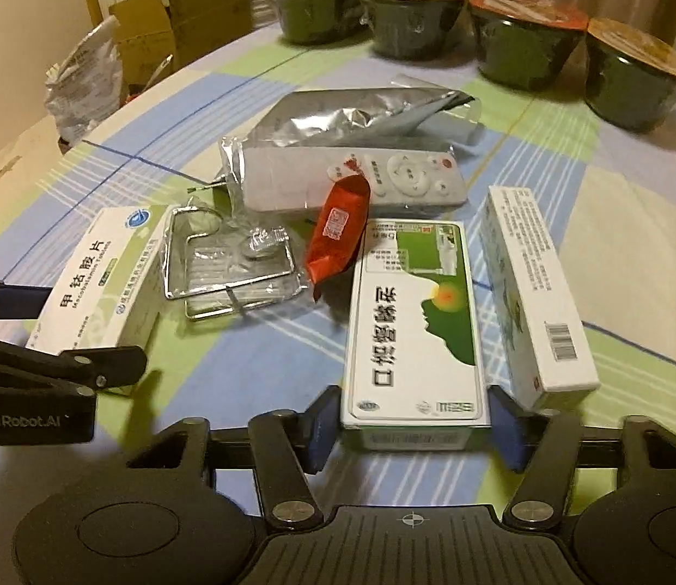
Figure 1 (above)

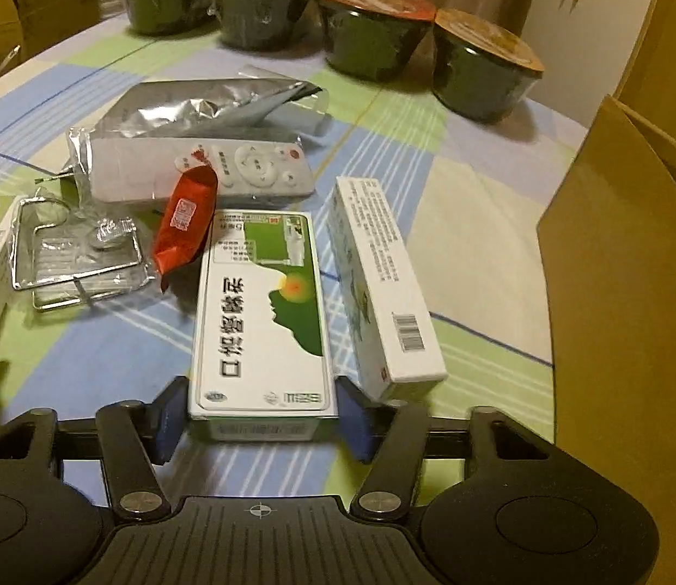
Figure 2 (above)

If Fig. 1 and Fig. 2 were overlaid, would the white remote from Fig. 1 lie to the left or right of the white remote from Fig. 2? Right.
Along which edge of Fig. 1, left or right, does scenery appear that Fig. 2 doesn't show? Left.
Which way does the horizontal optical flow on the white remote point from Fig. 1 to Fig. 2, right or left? Left.
